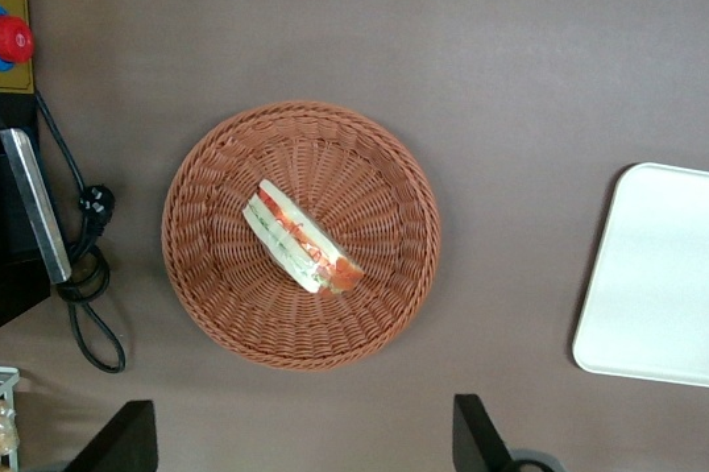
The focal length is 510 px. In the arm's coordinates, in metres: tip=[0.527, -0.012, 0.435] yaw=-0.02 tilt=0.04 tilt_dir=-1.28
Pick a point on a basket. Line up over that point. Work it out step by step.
Basket: pixel (328, 156)
Where the gripper would land: (353, 204)
Offset right in the image ≈ -0.026 m
Offset up in the image ≈ 0.053 m
Image right, in the arm's axes = (cos(yaw), sin(yaw)) = (cos(-0.02), sin(-0.02)) = (1.000, -0.020)
Image up, in the arm's axes = (-sin(yaw), cos(yaw)) = (0.020, 1.000)
Move = offset right × image right + offset up × image up = -0.026 × (1.000, -0.020) + 0.053 × (0.020, 1.000) = (-0.025, 0.054) m
Target = tip + move = (0.527, -0.012) + (-0.025, 0.054) = (0.502, 0.042) m
Length of the move = √((-0.025)² + 0.054²) = 0.060 m
Lined up before the move (within 0.02 m)? 0.060 ≥ 0.02, so no
